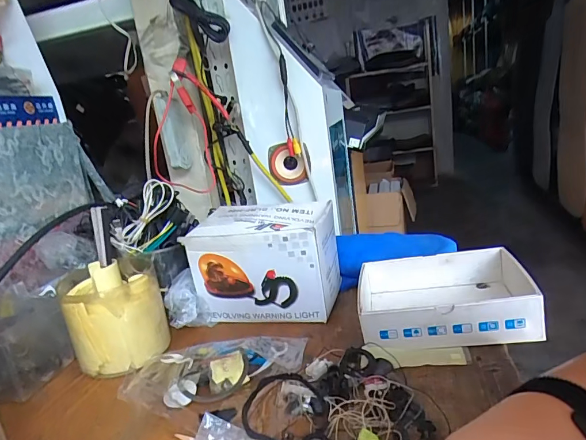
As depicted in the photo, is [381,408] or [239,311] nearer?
[381,408]

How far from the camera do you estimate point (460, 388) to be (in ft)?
1.363

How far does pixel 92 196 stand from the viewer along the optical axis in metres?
0.820

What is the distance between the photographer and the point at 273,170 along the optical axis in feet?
2.396

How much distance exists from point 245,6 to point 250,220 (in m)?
0.375

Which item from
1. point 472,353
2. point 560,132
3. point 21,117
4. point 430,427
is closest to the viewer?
point 430,427

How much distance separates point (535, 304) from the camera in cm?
43.9

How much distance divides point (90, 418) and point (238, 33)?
59.9 cm

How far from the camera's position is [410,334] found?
479mm

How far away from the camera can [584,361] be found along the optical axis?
29.4 centimetres

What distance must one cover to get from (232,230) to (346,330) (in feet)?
0.702

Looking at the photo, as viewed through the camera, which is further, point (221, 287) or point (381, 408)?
point (221, 287)

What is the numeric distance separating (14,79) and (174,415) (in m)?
0.609

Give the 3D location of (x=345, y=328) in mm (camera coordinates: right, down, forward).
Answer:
(73, 151, 560)

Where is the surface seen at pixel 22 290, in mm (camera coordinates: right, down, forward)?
(-420, 109, 623)

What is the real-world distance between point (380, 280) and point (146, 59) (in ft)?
1.900

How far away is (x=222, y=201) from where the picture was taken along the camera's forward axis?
0.796 m

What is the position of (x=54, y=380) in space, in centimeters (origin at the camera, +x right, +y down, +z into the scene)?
(-31.2, 21.1, 52.7)

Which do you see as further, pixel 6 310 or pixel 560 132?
pixel 560 132

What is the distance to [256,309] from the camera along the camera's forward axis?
59.6cm

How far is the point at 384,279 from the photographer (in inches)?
24.26

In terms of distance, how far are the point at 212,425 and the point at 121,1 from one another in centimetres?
71.0

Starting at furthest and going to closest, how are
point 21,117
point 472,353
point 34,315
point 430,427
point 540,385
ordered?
point 21,117 > point 34,315 > point 472,353 > point 430,427 > point 540,385
